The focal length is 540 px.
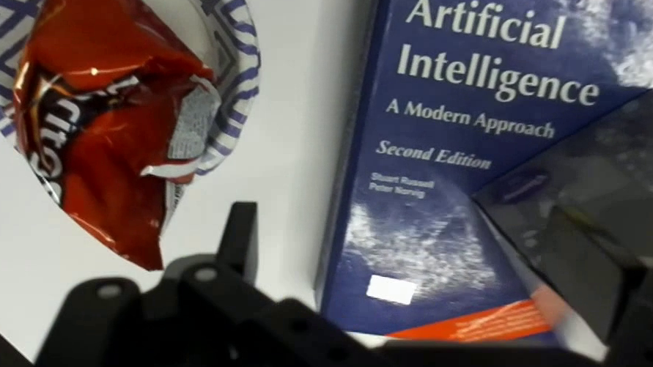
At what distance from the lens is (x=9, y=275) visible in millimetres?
350

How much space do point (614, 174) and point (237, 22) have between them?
0.633 ft

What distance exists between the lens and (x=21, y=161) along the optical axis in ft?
1.072

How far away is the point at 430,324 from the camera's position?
327 mm

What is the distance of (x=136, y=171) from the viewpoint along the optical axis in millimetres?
261

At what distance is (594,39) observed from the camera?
28.2cm

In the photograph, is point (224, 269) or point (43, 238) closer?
point (224, 269)

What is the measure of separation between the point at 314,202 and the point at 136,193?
122 millimetres

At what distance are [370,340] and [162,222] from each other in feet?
0.490

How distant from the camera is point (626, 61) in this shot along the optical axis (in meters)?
0.287

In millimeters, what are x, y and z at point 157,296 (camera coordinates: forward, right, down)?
(114, -36, 24)

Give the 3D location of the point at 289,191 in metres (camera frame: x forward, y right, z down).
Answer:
(0.349, -0.025, 0.005)

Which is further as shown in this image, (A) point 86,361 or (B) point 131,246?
(B) point 131,246

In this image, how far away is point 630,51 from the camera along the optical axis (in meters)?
0.285

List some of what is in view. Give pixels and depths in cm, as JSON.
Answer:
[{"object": "book", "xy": [448, 138], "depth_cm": 29.3}, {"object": "Doritos", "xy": [108, 94], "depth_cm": 23.7}, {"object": "patterned paper dish", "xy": [245, 46], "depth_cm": 27.6}]

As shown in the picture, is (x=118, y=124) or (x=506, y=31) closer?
(x=118, y=124)

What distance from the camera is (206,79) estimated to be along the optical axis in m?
0.253

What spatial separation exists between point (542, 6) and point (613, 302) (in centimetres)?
19.0
